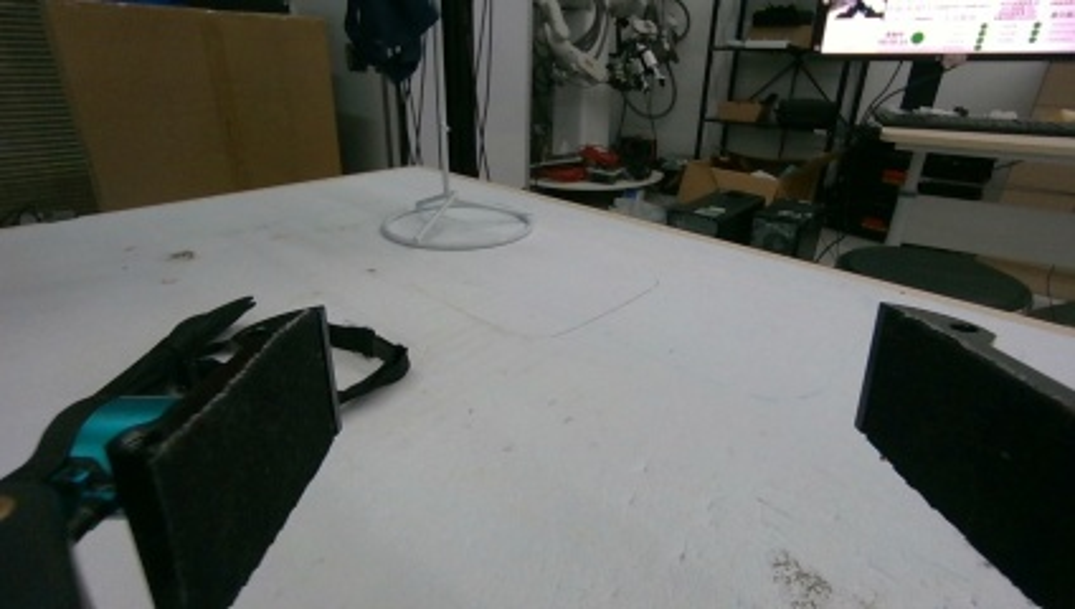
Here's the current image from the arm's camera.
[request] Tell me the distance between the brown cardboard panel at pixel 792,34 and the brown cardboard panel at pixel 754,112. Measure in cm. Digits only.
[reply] 46.0
